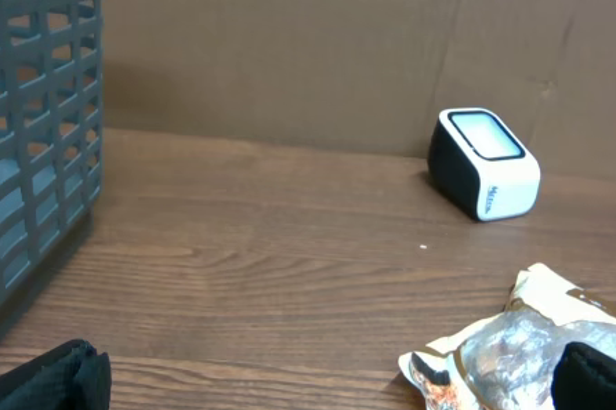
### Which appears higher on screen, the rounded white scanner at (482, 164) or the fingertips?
The rounded white scanner at (482, 164) is higher in the shot.

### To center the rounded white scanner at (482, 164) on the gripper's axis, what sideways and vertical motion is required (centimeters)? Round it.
Go 18 centimeters to the right and 9 centimeters down.

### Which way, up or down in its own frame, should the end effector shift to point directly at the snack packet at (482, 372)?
In gripper coordinates, the vertical direction toward the snack packet at (482, 372) is down.

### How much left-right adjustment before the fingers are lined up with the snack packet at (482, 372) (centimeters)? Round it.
It's 11 centimeters to the right.

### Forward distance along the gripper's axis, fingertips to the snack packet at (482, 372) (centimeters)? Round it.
Something like 14 centimeters.

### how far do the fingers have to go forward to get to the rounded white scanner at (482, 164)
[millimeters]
Looks like 374 millimeters.

